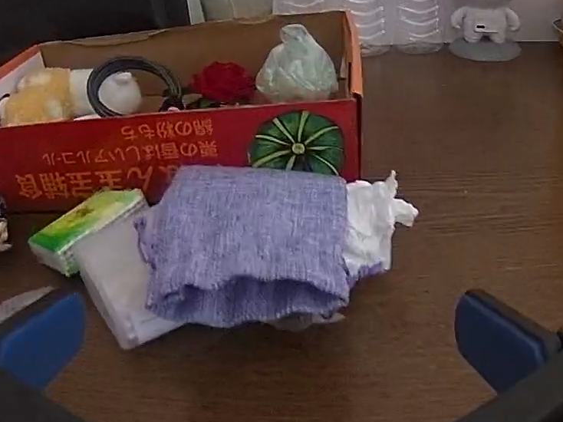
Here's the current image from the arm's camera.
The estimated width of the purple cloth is 0.09 metres.
